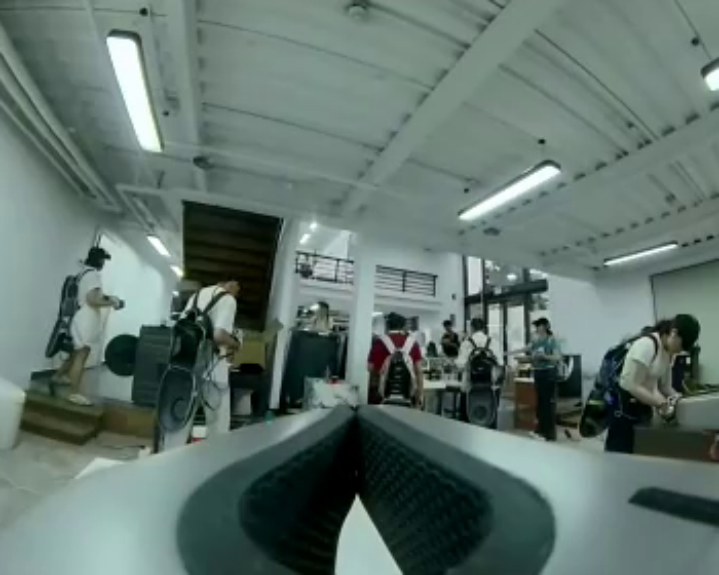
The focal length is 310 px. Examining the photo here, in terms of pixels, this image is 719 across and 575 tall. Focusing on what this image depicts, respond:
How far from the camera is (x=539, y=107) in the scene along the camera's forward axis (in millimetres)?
1831

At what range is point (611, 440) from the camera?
5.175ft

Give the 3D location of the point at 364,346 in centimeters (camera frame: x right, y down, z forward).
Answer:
(6.0, 66.1, 347.0)

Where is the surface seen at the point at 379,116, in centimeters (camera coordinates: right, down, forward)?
(15.7, -129.6, 212.7)

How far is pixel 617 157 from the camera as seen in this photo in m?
2.174

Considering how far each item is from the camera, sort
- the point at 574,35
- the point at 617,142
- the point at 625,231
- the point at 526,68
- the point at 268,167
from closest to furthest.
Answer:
the point at 574,35, the point at 526,68, the point at 617,142, the point at 268,167, the point at 625,231

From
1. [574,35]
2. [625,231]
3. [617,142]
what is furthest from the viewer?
[625,231]

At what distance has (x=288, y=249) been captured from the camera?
364.0 cm

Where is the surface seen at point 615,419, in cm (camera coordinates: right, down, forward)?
(161.9, 87.4, 160.2)

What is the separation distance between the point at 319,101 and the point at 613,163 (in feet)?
8.700

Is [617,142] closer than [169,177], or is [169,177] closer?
[617,142]

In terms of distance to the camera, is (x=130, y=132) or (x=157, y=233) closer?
(x=130, y=132)

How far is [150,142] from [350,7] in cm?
170.3

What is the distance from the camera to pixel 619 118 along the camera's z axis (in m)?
1.737

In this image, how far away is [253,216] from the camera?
3.722 m

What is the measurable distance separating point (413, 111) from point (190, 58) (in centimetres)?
155.9

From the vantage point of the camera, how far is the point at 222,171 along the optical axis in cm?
293.1

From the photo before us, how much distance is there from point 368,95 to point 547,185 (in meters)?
2.137

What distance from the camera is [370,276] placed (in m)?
3.668

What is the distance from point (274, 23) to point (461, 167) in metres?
2.017

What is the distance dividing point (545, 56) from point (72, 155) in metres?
3.641

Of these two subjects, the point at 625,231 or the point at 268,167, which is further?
the point at 625,231

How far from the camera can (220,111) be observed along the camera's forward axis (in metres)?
2.069
